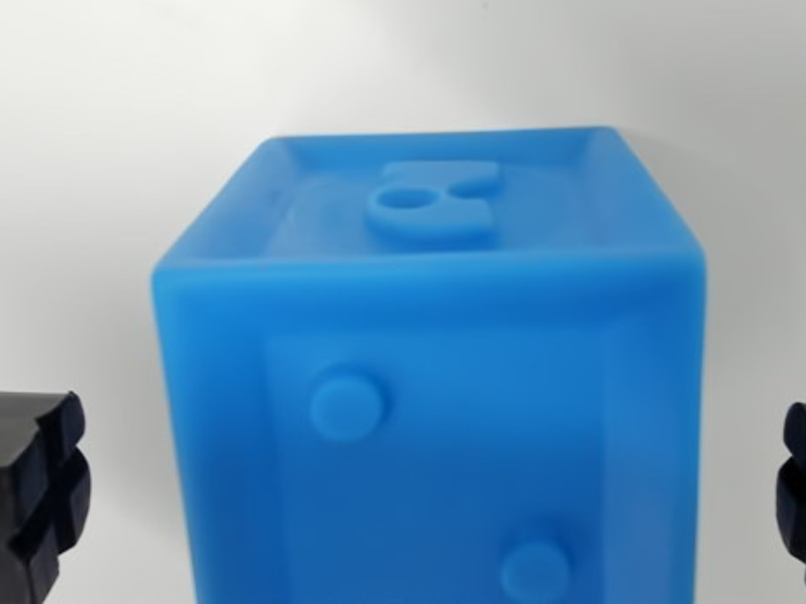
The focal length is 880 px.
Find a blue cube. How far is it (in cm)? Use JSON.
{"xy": [432, 339], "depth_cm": 9.0}
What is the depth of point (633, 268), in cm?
8.7
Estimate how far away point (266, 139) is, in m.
0.135
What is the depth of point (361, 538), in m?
0.096
